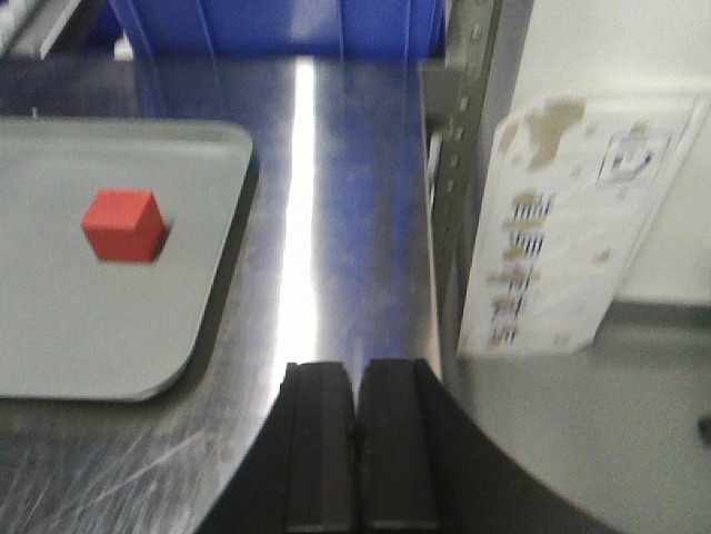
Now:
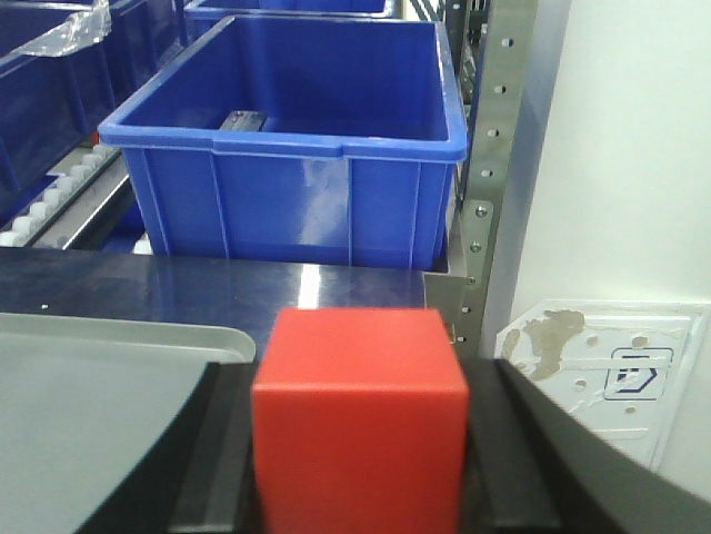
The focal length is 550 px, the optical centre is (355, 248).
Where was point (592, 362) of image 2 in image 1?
[589, 149]
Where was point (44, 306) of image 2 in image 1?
[35, 109]
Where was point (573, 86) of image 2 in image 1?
out of view
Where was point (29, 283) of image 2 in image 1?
[14, 92]
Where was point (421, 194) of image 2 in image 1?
out of view
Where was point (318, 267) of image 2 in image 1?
[309, 62]
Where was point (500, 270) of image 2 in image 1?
[501, 61]
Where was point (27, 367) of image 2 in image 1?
[32, 173]
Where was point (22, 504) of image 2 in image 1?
[56, 290]
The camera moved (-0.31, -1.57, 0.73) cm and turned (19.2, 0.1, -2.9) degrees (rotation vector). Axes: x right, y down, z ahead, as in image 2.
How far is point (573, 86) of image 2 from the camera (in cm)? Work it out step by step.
Same point in image 1: out of view, so can't triangulate
Depth by eye ≈ 68.9 cm
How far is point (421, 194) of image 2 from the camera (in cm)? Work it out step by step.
Same point in image 1: out of view, so can't triangulate
Depth by eye ≈ 53.9 cm
